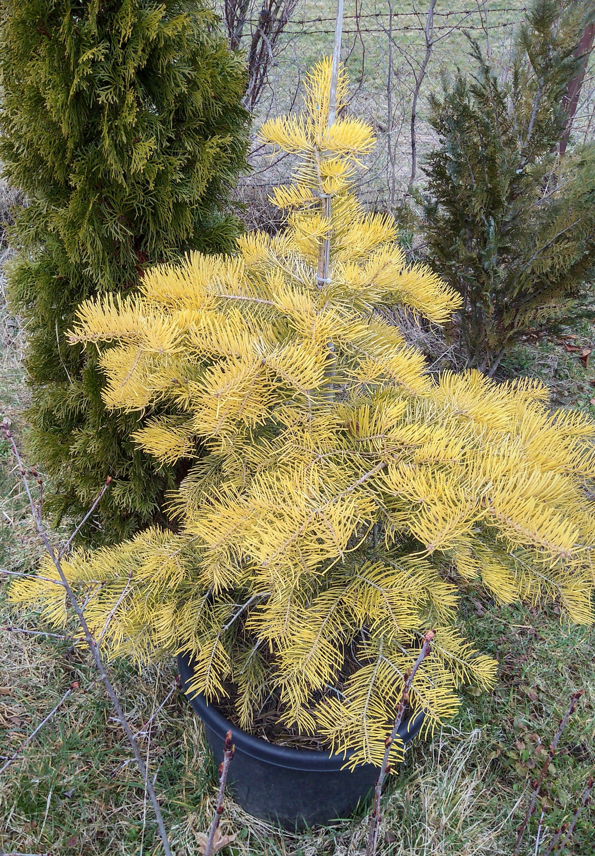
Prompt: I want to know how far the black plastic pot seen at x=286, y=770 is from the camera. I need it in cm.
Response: 99.2

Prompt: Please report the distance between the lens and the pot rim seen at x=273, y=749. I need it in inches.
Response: 37.7

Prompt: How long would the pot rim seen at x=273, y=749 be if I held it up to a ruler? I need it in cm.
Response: 32.0

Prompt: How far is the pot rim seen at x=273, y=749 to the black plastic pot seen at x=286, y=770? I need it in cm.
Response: 6.2

